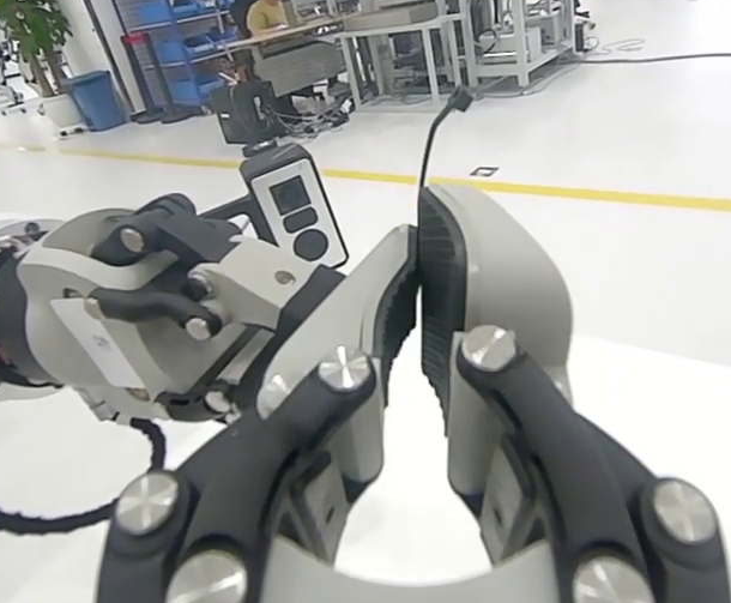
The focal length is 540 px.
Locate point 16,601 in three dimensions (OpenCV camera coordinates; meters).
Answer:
(-0.235, 0.198, 0.427)

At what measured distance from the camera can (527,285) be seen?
9.5 cm

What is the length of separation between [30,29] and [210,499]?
5874 mm

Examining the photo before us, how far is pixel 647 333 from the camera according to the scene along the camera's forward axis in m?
1.426

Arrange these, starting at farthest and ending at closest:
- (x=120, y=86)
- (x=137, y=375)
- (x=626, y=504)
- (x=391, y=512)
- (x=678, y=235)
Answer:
(x=120, y=86), (x=678, y=235), (x=391, y=512), (x=137, y=375), (x=626, y=504)

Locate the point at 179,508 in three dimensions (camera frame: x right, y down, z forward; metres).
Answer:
(-0.023, 0.025, 0.075)

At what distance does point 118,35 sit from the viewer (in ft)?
14.983

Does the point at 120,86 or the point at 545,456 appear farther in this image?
the point at 120,86

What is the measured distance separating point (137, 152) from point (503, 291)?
4552 millimetres

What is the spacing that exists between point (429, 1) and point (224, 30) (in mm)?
1933

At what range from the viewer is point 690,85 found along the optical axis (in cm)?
297.0

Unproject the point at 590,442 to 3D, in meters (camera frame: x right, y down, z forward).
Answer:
(0.031, 0.018, 0.073)

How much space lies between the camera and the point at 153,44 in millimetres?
4569

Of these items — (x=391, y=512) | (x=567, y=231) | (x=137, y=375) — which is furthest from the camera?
(x=567, y=231)

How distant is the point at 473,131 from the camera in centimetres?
310.7

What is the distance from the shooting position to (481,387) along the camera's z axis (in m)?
0.082

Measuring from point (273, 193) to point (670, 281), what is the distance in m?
1.658

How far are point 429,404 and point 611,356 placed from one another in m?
0.174

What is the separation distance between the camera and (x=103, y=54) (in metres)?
4.658

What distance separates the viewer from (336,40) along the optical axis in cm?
384.2

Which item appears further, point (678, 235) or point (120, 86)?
point (120, 86)

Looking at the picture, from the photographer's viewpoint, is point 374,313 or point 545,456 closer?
point 545,456

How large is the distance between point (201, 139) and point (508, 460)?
4.452m
